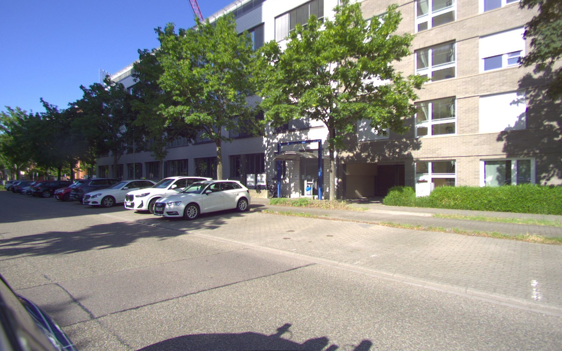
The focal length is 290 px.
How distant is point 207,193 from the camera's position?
11.5 metres

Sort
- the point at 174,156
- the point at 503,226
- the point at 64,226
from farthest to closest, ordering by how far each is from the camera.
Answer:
the point at 174,156
the point at 64,226
the point at 503,226

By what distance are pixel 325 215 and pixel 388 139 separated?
867 cm

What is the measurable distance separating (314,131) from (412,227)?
42.5 ft

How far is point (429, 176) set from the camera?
15881 mm

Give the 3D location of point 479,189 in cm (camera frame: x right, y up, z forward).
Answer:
(818, -60, 1178)

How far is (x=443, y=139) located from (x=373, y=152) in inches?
149

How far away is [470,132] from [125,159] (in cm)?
4137

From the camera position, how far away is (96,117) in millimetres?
26959

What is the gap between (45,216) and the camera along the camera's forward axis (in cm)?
1219

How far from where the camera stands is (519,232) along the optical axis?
7146mm

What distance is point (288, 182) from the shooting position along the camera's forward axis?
22.0 meters

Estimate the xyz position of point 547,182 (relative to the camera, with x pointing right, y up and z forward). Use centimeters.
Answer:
(1008, -28, 1086)

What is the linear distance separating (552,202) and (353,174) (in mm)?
11348

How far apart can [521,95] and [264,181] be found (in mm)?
14262

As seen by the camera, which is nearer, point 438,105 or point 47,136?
point 438,105

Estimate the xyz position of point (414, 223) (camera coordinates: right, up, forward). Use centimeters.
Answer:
(413, -142, 877)

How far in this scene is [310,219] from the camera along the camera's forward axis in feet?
33.7

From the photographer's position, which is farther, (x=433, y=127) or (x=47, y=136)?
(x=47, y=136)

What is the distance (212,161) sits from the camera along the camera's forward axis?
32.4 m

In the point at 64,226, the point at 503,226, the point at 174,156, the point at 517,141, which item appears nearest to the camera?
the point at 503,226

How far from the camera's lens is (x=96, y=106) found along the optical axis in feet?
92.1
